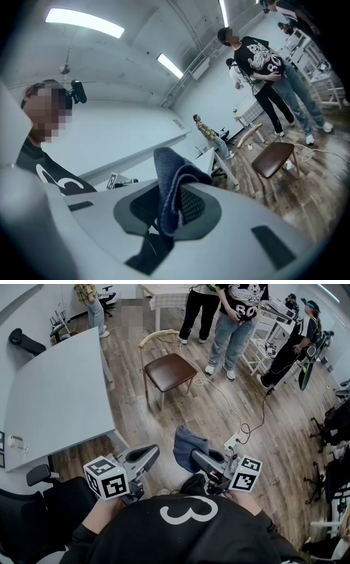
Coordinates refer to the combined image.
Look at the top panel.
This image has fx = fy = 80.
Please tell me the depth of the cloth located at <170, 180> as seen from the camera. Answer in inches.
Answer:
3.3 in
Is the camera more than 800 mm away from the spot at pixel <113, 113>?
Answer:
yes
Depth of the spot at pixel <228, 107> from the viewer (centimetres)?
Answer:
277.0 cm
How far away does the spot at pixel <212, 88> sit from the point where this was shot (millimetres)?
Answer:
2920 mm
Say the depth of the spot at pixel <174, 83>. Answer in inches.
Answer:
117.4 in
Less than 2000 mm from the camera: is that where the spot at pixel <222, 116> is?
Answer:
no
